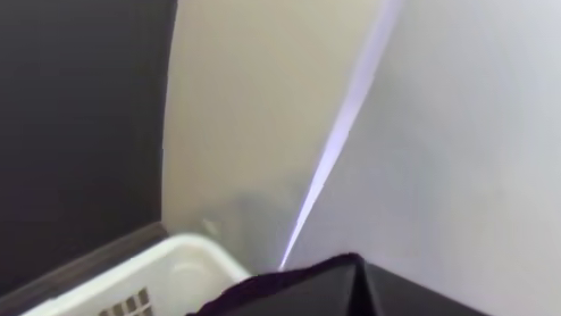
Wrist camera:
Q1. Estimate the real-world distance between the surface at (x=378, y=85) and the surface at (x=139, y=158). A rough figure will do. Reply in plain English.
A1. Looks like 814 millimeters.

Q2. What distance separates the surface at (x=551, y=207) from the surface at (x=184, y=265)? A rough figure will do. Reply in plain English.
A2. Around 497 millimeters, point to point.

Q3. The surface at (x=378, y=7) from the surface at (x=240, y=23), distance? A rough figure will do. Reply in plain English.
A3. Estimated: 327 millimeters.

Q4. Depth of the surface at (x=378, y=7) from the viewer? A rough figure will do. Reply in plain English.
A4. The depth is 531 millimeters.

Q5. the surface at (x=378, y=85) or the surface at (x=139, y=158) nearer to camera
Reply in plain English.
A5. The surface at (x=378, y=85) is the nearer one.

